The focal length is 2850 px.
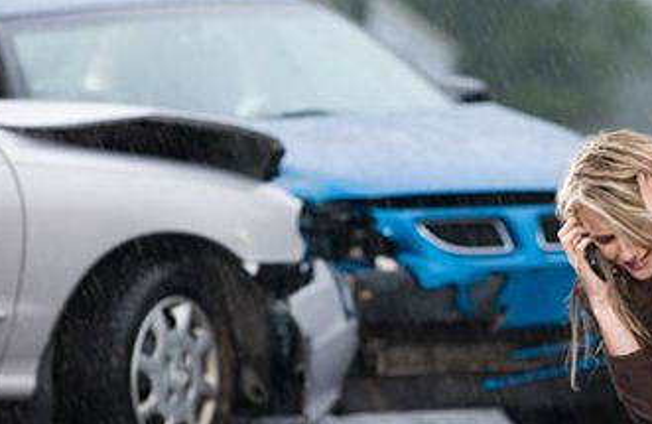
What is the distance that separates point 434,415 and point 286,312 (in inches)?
107

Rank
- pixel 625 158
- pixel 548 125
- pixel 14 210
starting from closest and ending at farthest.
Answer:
1. pixel 625 158
2. pixel 14 210
3. pixel 548 125

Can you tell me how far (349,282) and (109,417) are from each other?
884mm

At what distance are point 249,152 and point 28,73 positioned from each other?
1.25 metres

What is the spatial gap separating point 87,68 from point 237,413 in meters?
1.60

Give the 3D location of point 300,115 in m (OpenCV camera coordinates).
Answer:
(-0.09, -0.33, 9.66)

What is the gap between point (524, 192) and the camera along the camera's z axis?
870 centimetres

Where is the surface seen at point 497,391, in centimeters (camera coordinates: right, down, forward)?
(53, 55, 873)

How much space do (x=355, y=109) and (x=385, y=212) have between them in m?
1.32

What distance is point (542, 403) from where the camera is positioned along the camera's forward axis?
8754mm

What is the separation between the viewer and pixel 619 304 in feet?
18.6

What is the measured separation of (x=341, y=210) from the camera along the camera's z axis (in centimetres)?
860

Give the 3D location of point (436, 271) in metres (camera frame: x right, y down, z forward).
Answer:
(0.33, 0.18, 8.56)

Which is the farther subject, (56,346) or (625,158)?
(56,346)

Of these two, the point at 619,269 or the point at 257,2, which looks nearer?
the point at 619,269

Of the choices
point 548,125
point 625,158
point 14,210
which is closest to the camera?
point 625,158

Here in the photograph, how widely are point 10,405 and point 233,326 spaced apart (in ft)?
2.49

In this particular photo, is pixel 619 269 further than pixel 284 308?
No

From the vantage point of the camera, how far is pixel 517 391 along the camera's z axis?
28.7ft

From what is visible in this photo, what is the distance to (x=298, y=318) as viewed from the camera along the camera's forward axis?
848cm

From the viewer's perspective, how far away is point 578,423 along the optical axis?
9655mm

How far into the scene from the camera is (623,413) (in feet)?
31.1

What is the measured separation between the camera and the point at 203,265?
28.0 feet
